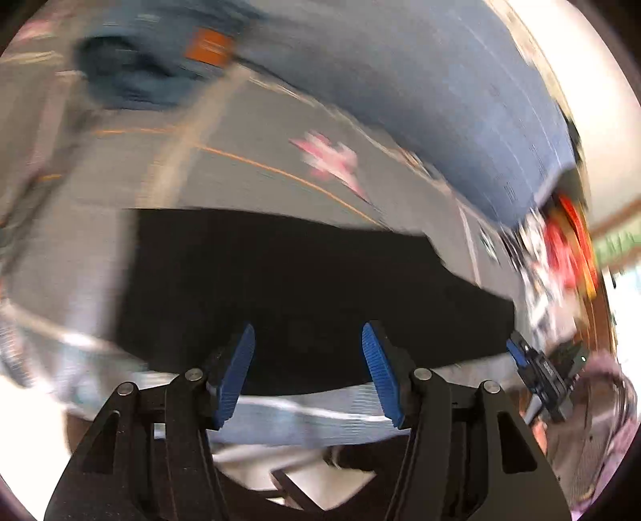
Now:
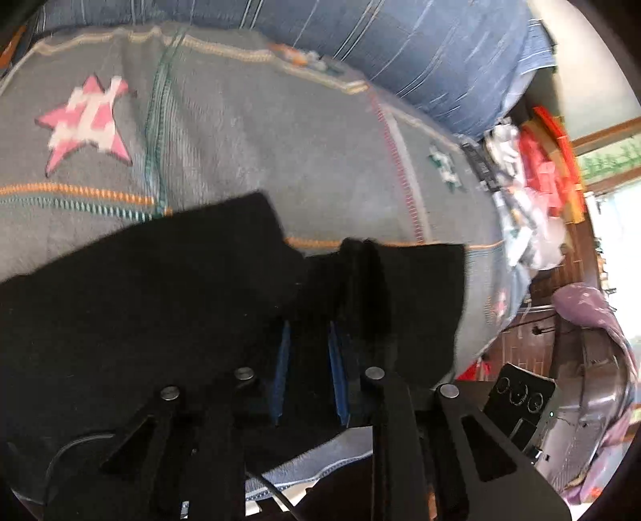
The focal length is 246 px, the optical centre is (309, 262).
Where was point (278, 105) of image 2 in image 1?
[415, 196]
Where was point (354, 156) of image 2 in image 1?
[447, 232]
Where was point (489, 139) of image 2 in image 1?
[521, 226]
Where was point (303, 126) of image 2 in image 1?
[426, 211]
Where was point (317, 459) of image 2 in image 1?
hidden
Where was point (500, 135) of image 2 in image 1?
[530, 222]
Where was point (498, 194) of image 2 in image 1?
[523, 271]
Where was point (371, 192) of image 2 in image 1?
[454, 253]
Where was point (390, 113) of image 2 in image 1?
[460, 208]
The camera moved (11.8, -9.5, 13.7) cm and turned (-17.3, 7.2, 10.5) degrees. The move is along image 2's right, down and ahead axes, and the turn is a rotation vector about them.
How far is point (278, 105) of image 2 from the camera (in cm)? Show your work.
In image 1: (415, 196)
Lens distortion: too large to triangulate
Depth ≈ 17.5 cm
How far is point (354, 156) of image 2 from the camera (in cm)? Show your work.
In image 1: (447, 232)
Lens distortion: too large to triangulate
Depth ≈ 20.4 cm
